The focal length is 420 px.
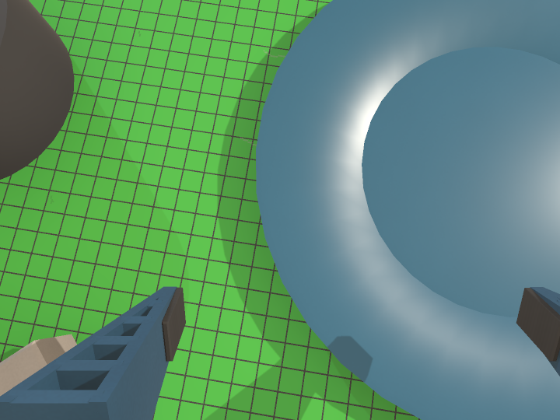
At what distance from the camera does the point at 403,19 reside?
0.186 metres

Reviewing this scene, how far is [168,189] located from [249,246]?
0.043 m

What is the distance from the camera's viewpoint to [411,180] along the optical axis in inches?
7.00

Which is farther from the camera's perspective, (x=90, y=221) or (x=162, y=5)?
(x=162, y=5)

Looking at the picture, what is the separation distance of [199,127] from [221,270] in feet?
0.212

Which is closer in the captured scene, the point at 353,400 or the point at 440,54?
the point at 353,400

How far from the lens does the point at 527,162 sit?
0.588 ft

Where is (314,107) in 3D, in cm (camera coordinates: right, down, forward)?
(1.5, -4.3, 17.7)

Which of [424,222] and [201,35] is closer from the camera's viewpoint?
[424,222]

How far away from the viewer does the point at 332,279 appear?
0.161 metres

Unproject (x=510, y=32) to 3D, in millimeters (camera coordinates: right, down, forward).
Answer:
(105, -81, 189)

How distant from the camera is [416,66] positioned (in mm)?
189

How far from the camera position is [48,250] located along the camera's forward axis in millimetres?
177

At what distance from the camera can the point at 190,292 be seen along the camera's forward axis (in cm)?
17.3

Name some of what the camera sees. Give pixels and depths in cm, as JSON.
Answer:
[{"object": "plate", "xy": [421, 196], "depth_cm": 17.6}]

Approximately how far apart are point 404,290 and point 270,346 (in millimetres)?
58

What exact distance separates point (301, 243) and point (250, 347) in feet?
0.155

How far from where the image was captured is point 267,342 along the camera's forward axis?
0.168 meters
